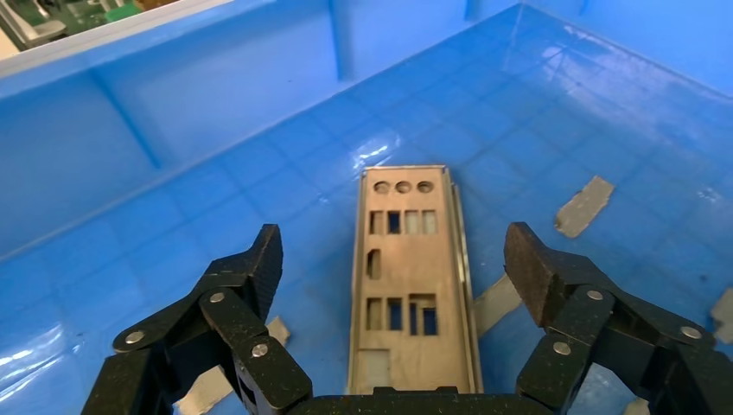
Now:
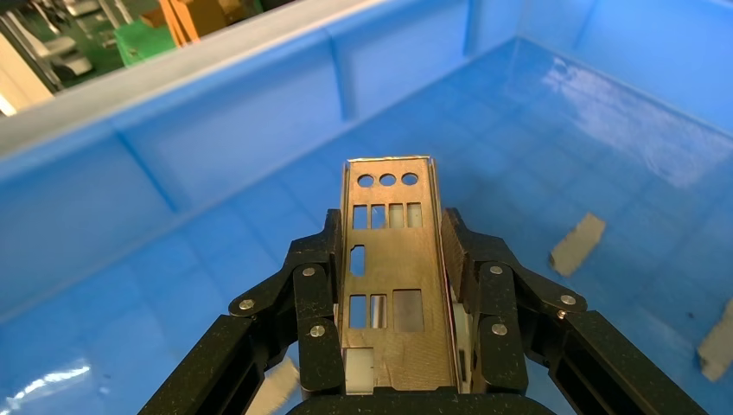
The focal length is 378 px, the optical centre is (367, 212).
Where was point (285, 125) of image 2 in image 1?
[277, 82]
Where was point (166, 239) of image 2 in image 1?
[149, 199]
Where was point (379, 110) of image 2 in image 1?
[377, 74]
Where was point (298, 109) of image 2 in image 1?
[291, 64]
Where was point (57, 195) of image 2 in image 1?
[26, 140]
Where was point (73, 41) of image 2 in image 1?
[62, 26]
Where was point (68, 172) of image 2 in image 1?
[38, 114]
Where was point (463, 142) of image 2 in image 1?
[464, 106]
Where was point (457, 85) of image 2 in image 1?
[458, 51]
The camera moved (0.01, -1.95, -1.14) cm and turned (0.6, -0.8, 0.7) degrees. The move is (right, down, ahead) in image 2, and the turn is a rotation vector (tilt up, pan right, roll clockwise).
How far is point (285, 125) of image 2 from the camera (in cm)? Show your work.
Same point in image 1: (277, 82)
Lens distortion: small
Corrected for the turn = (277, 82) rotated by (-0.6, 0.8, -0.7) degrees = (281, 88)
Shift in y = 88 − 125 = -37 px
Pixels from centre = 88 − 212 = -124 px
Depth = (focal length × move down − pixels from centre × move ahead) ÷ shift = (378 × (-1.95) − (-124) × (-1.14)) ÷ (-37) = (-737.1 − 141.36) ÷ (-37) = -878.46 ÷ (-37) = 23.7 cm
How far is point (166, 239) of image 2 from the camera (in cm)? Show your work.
Same point in image 1: (149, 199)
Lens distortion: small
Corrected for the turn = (149, 199) rotated by (-0.6, 0.8, -0.7) degrees = (156, 206)
Shift in y = 206 − 239 = -33 px
Pixels from centre = 206 − 212 = -6 px
Depth = (focal length × move down − pixels from centre × move ahead) ÷ shift = (378 × (-1.95) − (-6) × (-1.14)) ÷ (-33) = (-737.1 − 6.84) ÷ (-33) = -743.94 ÷ (-33) = 22.5 cm
